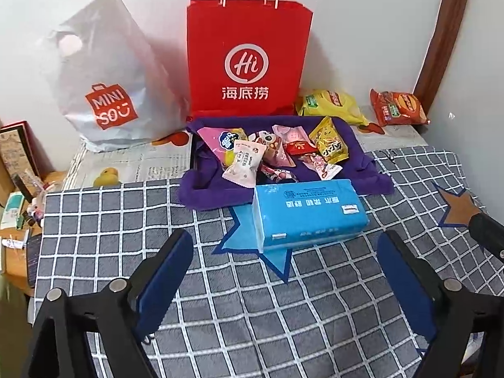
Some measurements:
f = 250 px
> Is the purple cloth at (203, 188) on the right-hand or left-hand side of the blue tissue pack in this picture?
left
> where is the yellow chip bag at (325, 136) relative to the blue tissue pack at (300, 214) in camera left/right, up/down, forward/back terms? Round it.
5cm to the right, then 12cm up, then 12cm forward
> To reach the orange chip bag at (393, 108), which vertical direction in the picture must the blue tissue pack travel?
up
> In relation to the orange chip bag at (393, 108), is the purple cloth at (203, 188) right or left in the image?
left
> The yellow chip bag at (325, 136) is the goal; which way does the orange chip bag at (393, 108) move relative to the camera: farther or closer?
closer
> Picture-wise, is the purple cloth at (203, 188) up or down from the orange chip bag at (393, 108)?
down
